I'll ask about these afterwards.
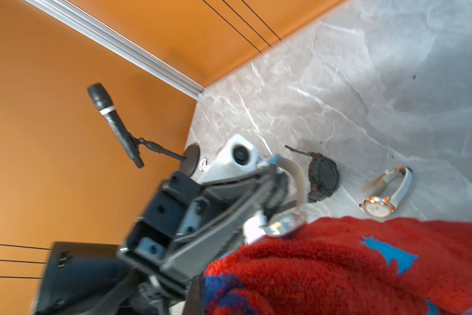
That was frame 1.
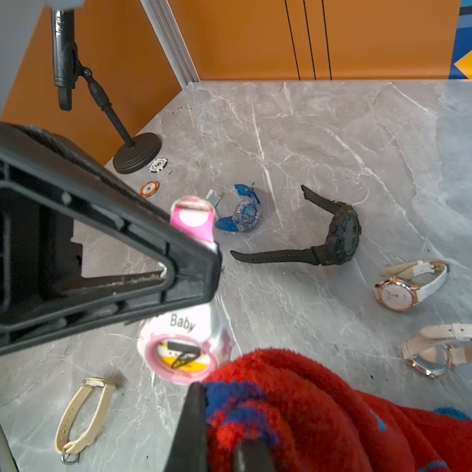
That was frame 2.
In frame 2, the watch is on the right.
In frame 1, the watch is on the right.
